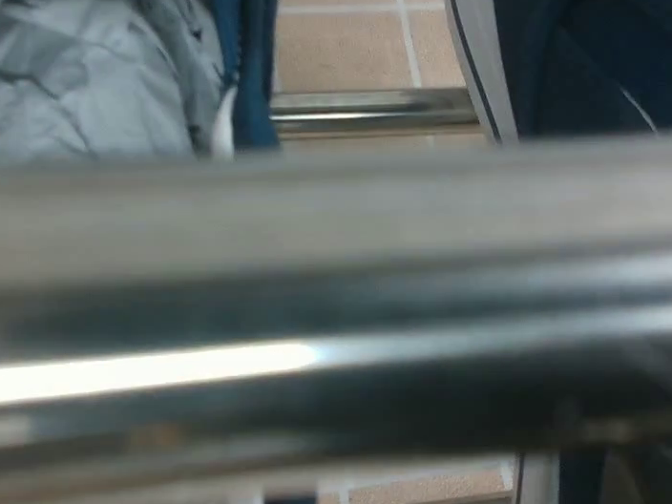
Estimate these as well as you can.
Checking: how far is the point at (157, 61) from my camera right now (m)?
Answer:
Around 0.138 m.
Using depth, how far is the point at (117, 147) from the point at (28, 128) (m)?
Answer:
0.014 m or so.
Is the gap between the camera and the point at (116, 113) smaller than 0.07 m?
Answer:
Nope.
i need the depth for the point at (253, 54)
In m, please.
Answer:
Close to 0.129 m.
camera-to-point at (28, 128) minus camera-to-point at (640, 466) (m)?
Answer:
Roughly 0.033 m farther from the camera.
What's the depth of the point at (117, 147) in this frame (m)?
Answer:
Roughly 0.137 m from the viewpoint.
